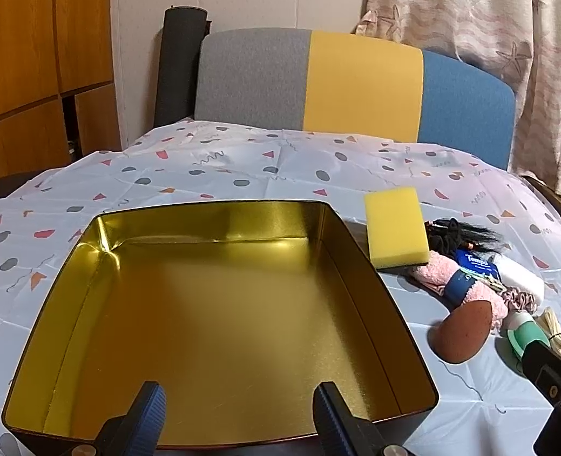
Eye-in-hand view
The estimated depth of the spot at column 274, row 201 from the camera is 0.388 metres.
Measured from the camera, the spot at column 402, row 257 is 0.353 metres away.
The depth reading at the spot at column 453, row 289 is 0.332 metres.
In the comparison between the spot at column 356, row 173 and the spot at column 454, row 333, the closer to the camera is the spot at column 454, row 333.
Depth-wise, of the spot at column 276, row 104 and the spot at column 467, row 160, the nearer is the spot at column 467, row 160.
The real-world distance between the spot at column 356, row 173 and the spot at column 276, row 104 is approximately 0.497 metres.
